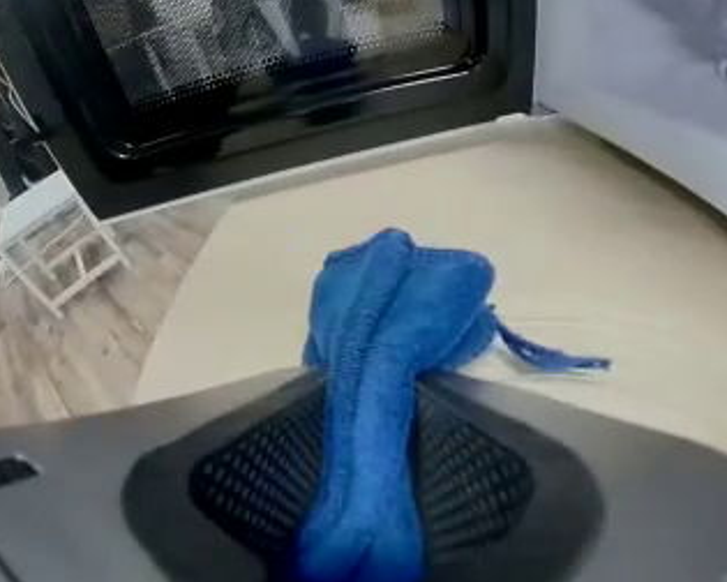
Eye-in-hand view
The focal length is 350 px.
the surface at 395,225 z distance from camera: 0.196 meters
depth of the surface at 315,15: 0.162 meters
closest to lens, the surface at 418,463 or the surface at 282,72: the surface at 418,463
far object the surface at 342,375 vs the surface at 241,266: the surface at 241,266
the surface at 135,292 depth: 1.344 meters
